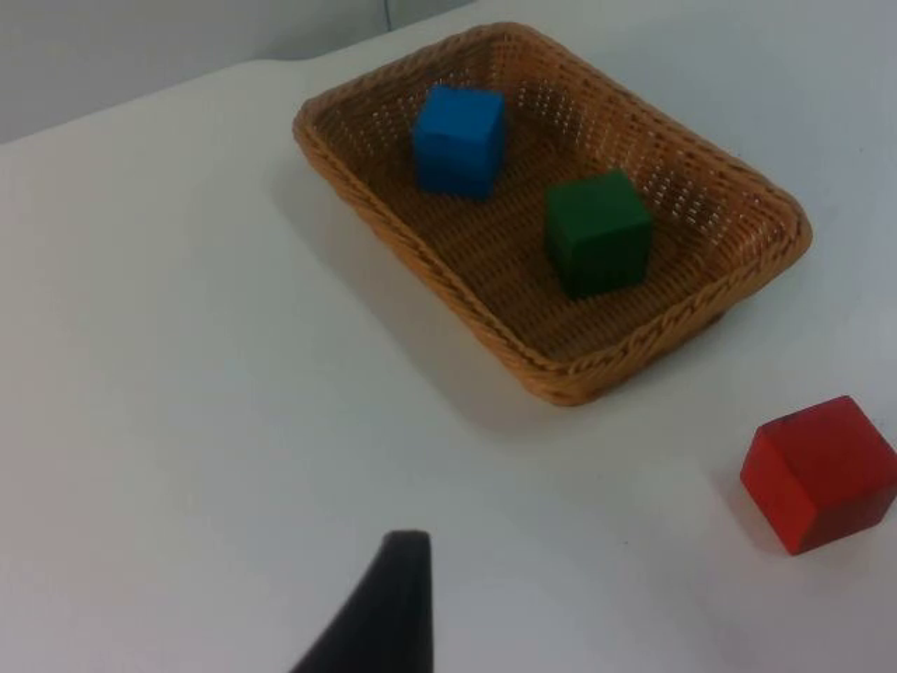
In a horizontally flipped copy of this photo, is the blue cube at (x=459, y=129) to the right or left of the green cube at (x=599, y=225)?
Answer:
right
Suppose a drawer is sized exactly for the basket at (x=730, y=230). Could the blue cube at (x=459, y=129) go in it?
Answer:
yes
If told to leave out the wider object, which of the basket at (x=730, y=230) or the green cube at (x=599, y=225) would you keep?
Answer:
the green cube
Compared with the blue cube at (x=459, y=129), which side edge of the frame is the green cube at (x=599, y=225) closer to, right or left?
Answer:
right
